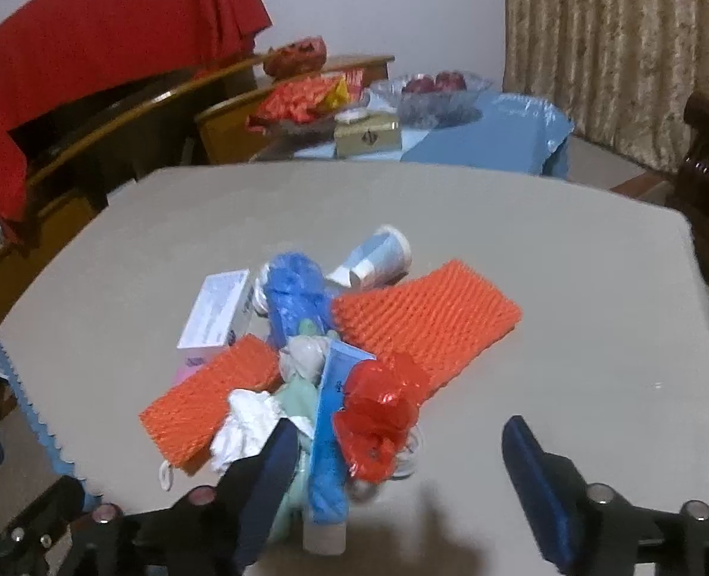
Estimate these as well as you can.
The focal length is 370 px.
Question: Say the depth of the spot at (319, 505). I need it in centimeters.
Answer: approx. 18.9 cm

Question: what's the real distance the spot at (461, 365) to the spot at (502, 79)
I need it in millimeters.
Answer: approx. 2666 mm

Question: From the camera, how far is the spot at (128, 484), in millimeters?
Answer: approx. 254 mm

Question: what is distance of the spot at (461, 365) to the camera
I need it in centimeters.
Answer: approx. 27.1 cm

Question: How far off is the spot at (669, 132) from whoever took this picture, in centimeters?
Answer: approx. 132.0 cm

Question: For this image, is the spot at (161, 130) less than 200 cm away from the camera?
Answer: yes

